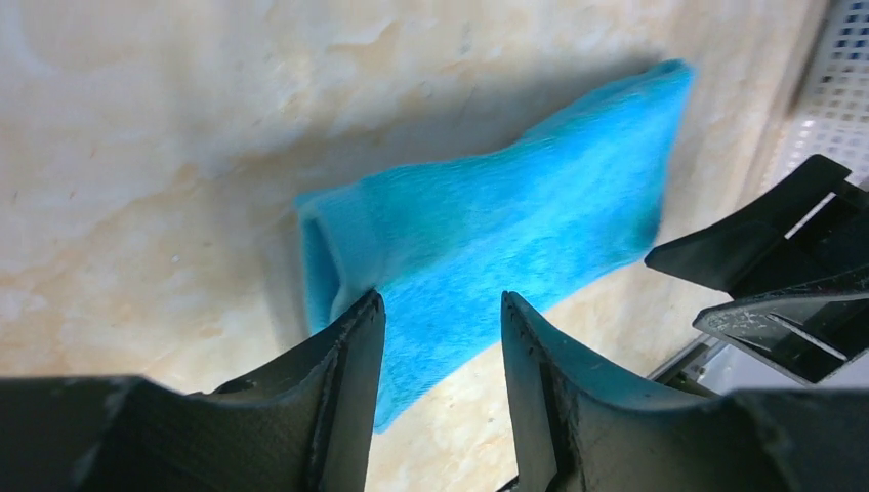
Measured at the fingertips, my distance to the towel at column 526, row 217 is 7.0 cm.
